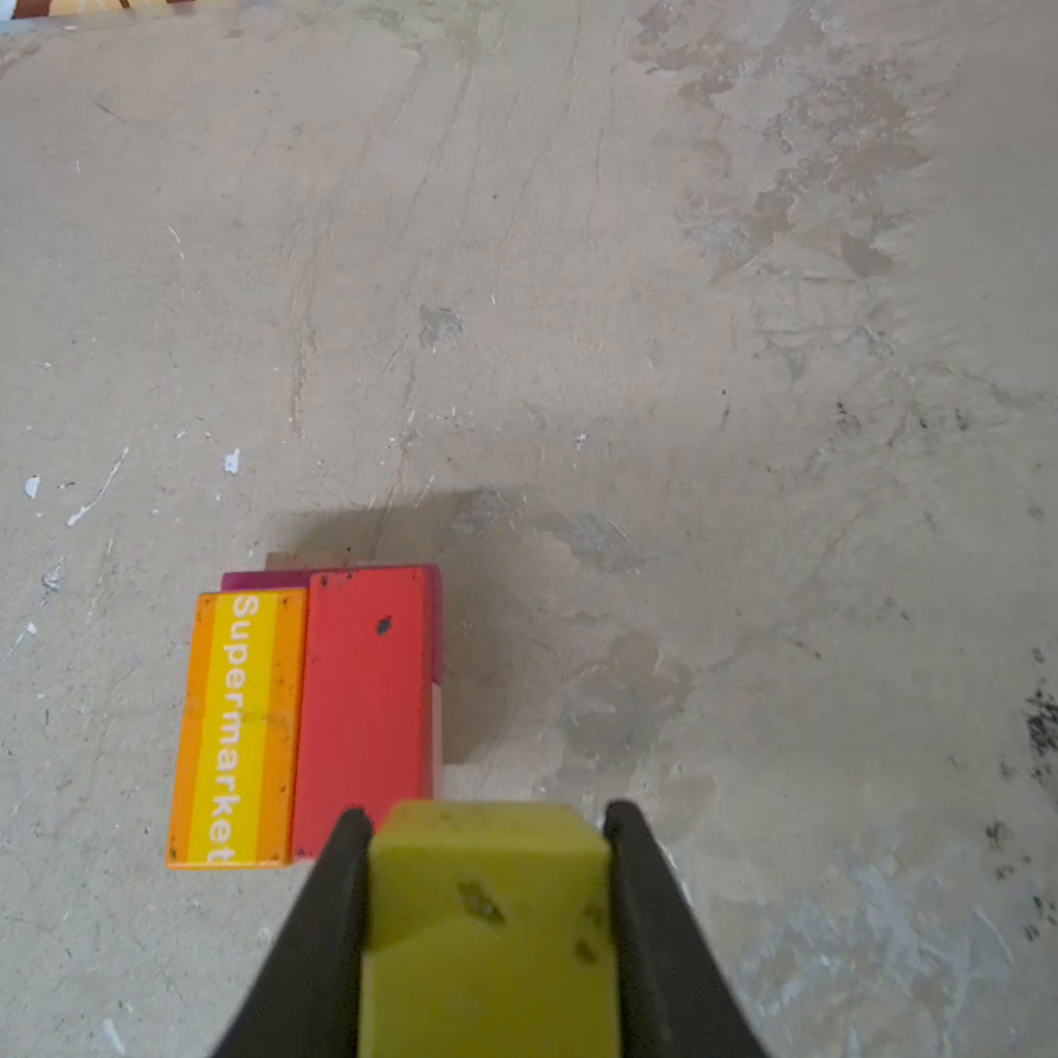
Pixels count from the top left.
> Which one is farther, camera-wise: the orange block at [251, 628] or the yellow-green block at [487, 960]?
orange block
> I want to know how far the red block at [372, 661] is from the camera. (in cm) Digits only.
16.4
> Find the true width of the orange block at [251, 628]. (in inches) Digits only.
1.1
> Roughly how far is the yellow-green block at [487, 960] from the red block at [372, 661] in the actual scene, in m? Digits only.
0.094
